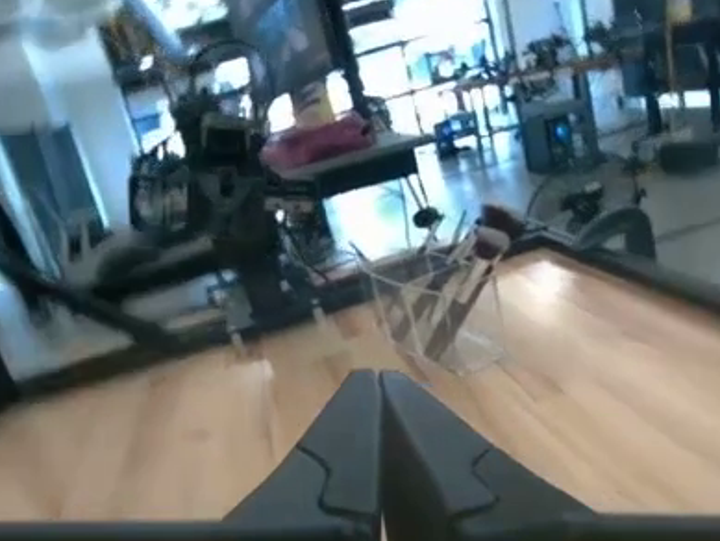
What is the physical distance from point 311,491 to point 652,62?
488.4cm

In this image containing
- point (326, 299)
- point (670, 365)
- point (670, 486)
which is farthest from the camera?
point (326, 299)

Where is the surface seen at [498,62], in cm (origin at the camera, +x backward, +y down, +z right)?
(-460.6, -154.8, 102.5)

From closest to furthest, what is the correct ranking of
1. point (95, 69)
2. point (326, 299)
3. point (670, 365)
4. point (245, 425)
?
point (670, 365) → point (245, 425) → point (326, 299) → point (95, 69)

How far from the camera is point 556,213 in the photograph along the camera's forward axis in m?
2.920

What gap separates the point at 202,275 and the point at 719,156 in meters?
3.951

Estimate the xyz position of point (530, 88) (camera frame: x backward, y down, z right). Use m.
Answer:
(-4.588, -1.347, 1.253)

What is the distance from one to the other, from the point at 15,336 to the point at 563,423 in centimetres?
66.2

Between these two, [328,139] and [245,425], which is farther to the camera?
[328,139]

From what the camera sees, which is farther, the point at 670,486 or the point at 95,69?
the point at 95,69

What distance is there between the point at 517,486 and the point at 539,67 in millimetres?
4897

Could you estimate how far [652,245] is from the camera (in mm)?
728

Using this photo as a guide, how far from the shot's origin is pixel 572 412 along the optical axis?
1.447 ft

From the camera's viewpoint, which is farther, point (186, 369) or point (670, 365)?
point (186, 369)

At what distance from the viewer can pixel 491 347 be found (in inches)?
21.90

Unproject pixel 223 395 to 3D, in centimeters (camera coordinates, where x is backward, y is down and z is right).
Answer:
(-60.9, 12.9, -14.2)

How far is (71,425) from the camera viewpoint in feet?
2.063

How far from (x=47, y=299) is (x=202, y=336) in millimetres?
194

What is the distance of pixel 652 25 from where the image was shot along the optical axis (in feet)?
13.783

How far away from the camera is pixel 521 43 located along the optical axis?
15.073 ft

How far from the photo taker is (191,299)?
999 millimetres

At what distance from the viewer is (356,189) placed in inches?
44.63

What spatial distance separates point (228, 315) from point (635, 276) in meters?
0.478
